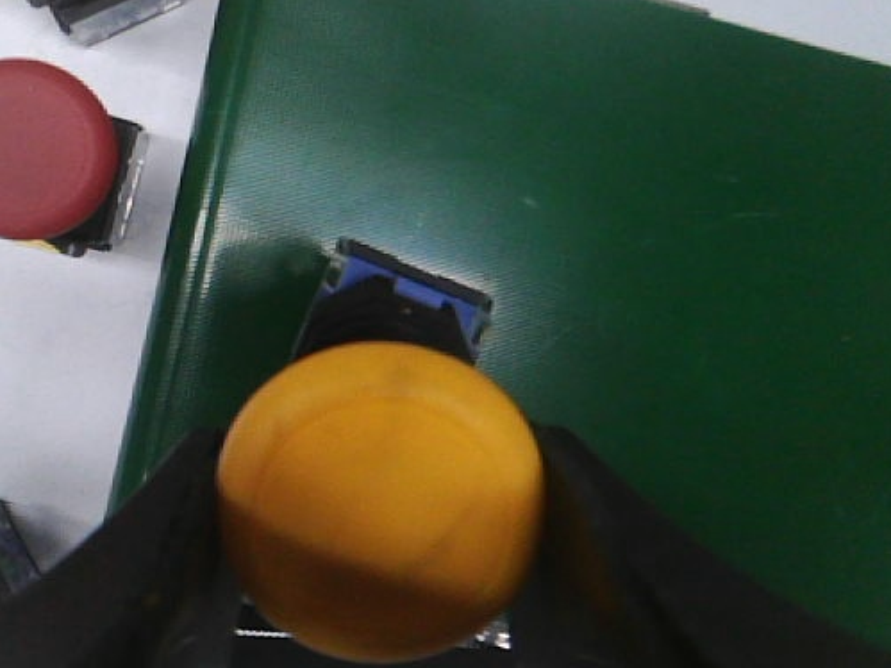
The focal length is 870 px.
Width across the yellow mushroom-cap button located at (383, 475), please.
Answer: 39 millimeters
